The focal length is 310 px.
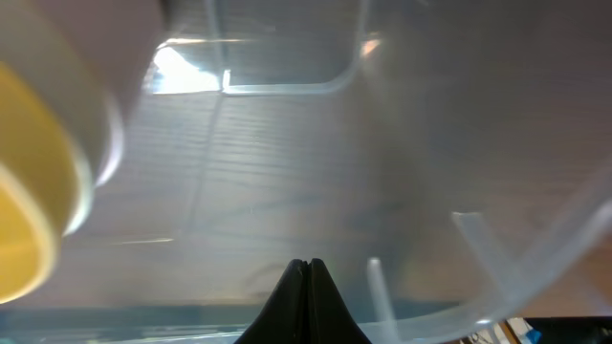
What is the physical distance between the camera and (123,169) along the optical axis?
0.21 m

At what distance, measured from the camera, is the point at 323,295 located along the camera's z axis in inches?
2.86

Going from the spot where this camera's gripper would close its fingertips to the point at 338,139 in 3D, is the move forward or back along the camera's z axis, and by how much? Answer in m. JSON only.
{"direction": "forward", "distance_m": 0.118}

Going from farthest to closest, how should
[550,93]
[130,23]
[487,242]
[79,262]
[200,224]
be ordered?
[487,242]
[79,262]
[200,224]
[550,93]
[130,23]

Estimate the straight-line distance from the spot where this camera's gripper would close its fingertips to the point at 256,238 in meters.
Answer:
0.19

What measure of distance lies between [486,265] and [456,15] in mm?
306

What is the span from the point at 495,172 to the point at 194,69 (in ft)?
0.78

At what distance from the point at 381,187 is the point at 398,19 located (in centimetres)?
12.9

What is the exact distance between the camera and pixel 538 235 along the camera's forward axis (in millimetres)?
326

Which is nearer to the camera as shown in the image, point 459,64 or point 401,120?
point 459,64

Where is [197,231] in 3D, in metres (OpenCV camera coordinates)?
(-0.091, 0.053, 0.266)

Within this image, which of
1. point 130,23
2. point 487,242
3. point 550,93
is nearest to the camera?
point 130,23

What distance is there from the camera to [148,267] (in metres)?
0.30

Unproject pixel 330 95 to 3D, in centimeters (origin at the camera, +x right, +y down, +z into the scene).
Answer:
(1.6, -4.6, 18.8)

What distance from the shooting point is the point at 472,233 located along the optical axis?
0.31 meters

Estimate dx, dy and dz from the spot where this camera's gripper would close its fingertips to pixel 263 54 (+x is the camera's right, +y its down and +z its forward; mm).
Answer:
(-21, -97, 72)

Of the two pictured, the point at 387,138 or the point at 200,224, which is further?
the point at 200,224

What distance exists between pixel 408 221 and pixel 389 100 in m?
0.14

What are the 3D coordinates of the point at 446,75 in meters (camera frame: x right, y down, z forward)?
(0.086, -0.057, 0.187)

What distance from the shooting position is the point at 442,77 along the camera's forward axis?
0.613 feet

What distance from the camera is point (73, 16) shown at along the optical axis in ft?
0.48

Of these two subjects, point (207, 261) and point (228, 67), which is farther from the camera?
point (207, 261)

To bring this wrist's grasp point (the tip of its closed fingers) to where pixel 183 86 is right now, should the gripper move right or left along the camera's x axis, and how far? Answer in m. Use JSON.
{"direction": "left", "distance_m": 0.068}

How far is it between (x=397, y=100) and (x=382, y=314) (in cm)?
33.1

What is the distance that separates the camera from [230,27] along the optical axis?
6.12 inches

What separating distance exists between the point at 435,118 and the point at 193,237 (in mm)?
217

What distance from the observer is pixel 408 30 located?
0.542 ft
